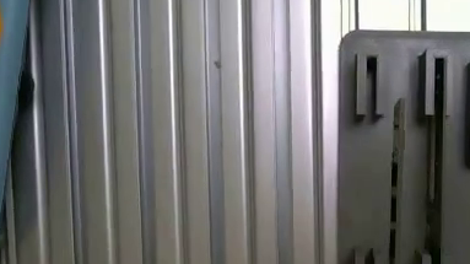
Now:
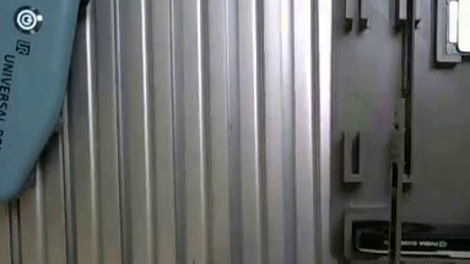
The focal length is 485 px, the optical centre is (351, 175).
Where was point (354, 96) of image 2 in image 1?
[365, 201]
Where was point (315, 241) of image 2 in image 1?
out of view
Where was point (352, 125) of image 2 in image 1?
[363, 237]
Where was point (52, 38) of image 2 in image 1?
out of view
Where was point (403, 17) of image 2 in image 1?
[429, 109]
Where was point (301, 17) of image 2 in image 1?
[300, 100]
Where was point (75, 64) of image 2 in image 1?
[20, 159]
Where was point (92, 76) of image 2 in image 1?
[42, 174]
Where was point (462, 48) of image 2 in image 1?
out of view
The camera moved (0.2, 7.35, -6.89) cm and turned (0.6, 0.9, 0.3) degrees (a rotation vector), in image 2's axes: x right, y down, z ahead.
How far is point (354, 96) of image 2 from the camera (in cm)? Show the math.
Match in image 1: (365, 201)
Lens distortion: small
Corrected for the turn = (365, 201) rotated by (-0.6, -0.9, -0.3) degrees = (358, 206)
Parallax in y = 206 - 96 = 110 px
Pixels from centre = 206 - 175 = 31 px
Depth = (focal length · move down - pixels from centre · move ahead) / parallax = (485 · 7.35 - 31 · (-6.89)) / 110 = (3564.75 - (-213.59)) / 110 = 3778.34 / 110 = 34.3 cm
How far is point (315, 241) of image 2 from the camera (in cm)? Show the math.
Match in image 1: out of view, so can't triangulate
Depth by eye ≈ 35.2 cm
